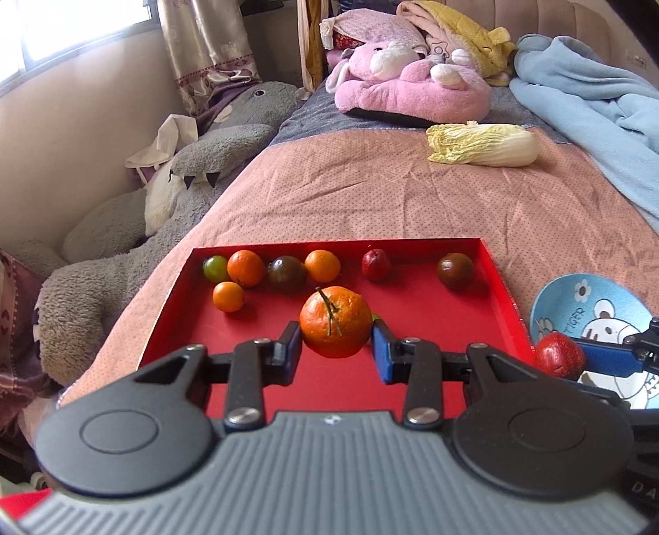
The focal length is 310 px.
> Which is closer: the spot at pixel (261, 139), the spot at pixel (248, 58)? Answer in a sentence.
It looks like the spot at pixel (261, 139) is nearer.
> What's the depth to the spot at pixel (214, 99) (millimetres)? No need to be exact. Tell me briefly.
Depth: 1198 millimetres.
> Which is the far one, the spot at pixel (95, 212) or the spot at pixel (529, 345)? Tell me briefly.
Looks like the spot at pixel (95, 212).
> What's the camera-distance offset of the spot at pixel (179, 156) beyond the spot at pixel (337, 421) (millimetres)? No need to be exact. Tell me briefly.
757 millimetres.
> I'd like to know the distance between the spot at pixel (261, 139) and the spot at pixel (95, 212). In millimetres, please. No need to be exact. Tell me briefly.
About 634 millimetres, straight-line.
